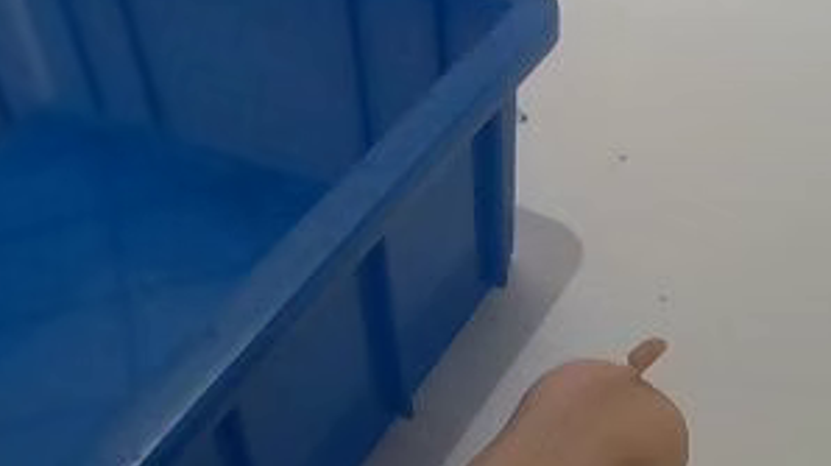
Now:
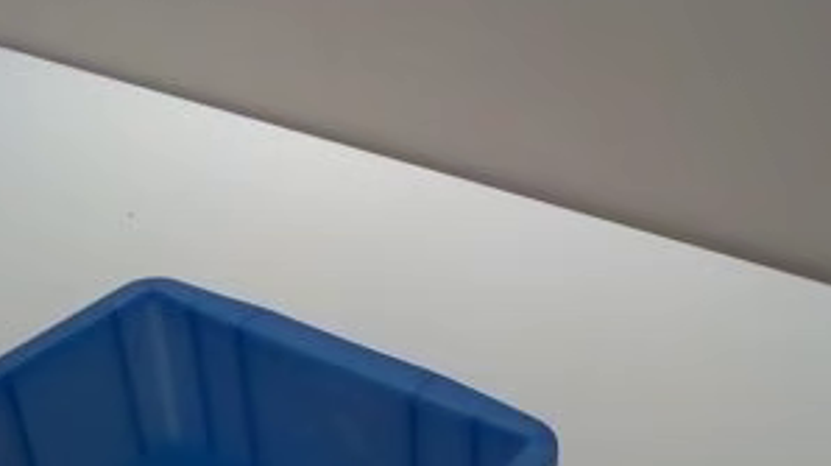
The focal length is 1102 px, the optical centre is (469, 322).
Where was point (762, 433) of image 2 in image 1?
[798, 37]
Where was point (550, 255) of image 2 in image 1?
out of view
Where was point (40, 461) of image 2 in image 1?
out of view
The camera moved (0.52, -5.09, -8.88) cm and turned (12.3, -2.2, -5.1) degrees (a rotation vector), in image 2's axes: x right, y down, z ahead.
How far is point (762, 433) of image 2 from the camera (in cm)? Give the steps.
Same point in image 1: (798, 37)
Lens distortion: small
With the camera's turn undone = (798, 37) rotated by (-12.3, 2.2, 5.1) degrees = (848, 309)
Disparity in y = 309 - 433 = -124 px
Pixels from centre = 309 - 322 = -13 px
Depth = (focal length * move down - pixels from centre * move ahead) / disparity = (1102 * (-5.09) - (-13) * (-8.88)) / (-124) = (-5609.18 - 115.44) / (-124) = -5724.62 / (-124) = 46.2 cm
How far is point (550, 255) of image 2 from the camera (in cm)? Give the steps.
Same point in image 1: out of view, so can't triangulate
Estimated depth ≈ 57.1 cm
